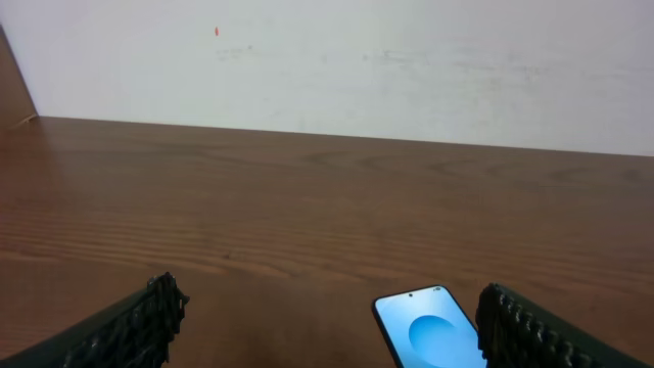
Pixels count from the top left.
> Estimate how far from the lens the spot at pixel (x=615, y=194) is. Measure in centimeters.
49.7
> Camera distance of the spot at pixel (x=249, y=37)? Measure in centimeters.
53.3
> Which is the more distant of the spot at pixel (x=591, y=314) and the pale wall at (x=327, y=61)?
pale wall at (x=327, y=61)
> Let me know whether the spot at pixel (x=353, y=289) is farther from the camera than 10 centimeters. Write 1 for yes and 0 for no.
1
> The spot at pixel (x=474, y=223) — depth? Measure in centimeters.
41.1
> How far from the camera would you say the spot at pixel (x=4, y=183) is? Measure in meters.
0.422
